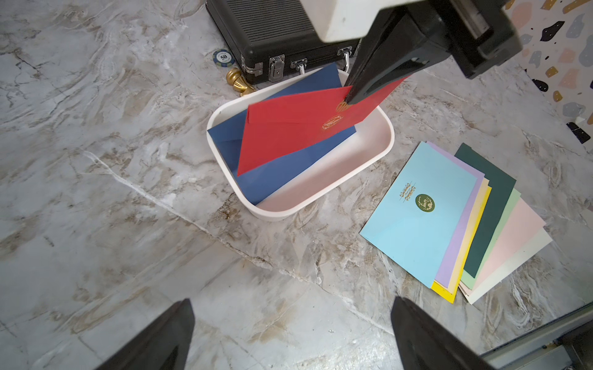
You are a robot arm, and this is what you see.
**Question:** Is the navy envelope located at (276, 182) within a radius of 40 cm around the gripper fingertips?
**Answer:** yes

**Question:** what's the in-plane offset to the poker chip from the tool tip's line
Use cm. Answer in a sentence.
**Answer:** It needs 12.3 cm left and 12.0 cm up.

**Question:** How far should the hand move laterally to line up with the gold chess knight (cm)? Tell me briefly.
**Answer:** Roughly 8.8 cm left for the gold chess knight.

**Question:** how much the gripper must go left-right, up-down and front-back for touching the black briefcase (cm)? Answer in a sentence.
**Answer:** Shift 3.2 cm left, 15.7 cm up and 34.3 cm forward.

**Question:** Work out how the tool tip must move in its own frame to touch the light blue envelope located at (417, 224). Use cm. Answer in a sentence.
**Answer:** In the end effector's own frame, reaching the light blue envelope located at (417, 224) takes a move of 19.3 cm right, 10.0 cm down and 20.4 cm forward.

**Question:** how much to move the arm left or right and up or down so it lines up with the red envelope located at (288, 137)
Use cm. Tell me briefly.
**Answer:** 0.4 cm left and 4.0 cm up.

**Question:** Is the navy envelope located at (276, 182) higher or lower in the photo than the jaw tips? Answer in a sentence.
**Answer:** In the photo, the navy envelope located at (276, 182) appears higher than the jaw tips.

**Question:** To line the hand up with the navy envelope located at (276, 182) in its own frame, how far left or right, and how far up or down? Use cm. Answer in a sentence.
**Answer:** Aligning the claw with the navy envelope located at (276, 182) in the gripper's frame takes 2.4 cm left and 3.6 cm down.

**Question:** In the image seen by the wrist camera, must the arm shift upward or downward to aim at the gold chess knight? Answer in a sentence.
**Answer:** It's up.

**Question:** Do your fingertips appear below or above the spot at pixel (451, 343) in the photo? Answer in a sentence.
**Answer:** The fingertips appear above the spot at pixel (451, 343) in the photo.

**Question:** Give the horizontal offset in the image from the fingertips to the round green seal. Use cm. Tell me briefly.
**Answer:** About 21.7 cm right.

